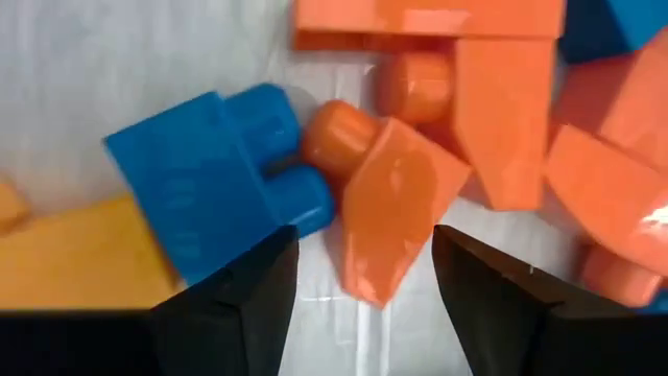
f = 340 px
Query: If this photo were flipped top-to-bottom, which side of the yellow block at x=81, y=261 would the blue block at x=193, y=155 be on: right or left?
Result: right
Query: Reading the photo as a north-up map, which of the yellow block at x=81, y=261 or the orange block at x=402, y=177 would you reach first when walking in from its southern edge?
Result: the yellow block
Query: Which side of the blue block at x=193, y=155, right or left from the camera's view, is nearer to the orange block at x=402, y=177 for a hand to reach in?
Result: right
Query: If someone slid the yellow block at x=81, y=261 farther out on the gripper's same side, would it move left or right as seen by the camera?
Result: left
